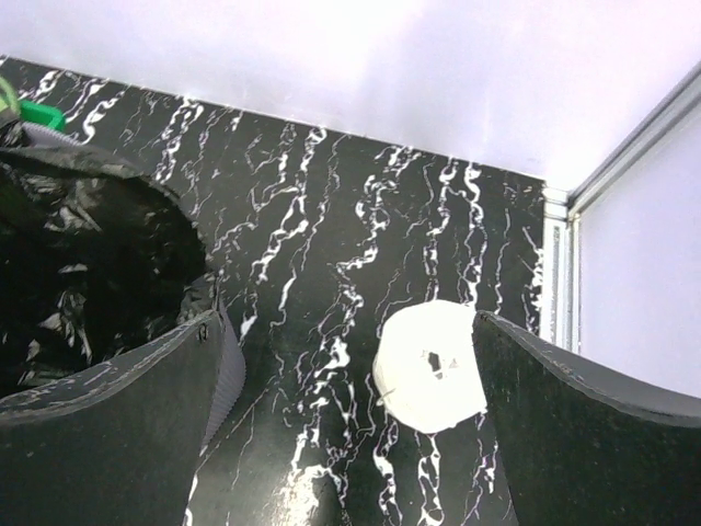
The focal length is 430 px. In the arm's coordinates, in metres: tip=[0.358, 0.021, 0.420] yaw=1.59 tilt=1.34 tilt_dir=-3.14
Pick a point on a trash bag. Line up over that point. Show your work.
Trash bag: at (105, 267)
Where the gripper would land: (329, 439)
Error right in the picture: about -0.204 m
Error up in the picture: about 0.121 m
Picture right, in the arm's axes = (cos(yaw), sin(yaw)) = (cos(1.59), sin(1.59)) = (-0.019, 1.000)
Picture up, in the arm's axes = (-sin(yaw), cos(yaw)) = (-1.000, -0.019)
Move = error right * picture right + error up * picture up = -0.204 * (-0.019, 1.000) + 0.121 * (-1.000, -0.019) = (-0.117, -0.206) m
Goal = tip + move = (0.358, 0.021) + (-0.117, -0.206) = (0.241, -0.185) m
Distance to move = sqrt((-0.117)^2 + (-0.206)^2) = 0.237 m
Lined up before the move (within 0.02 m)? 0.237 >= 0.02, so no
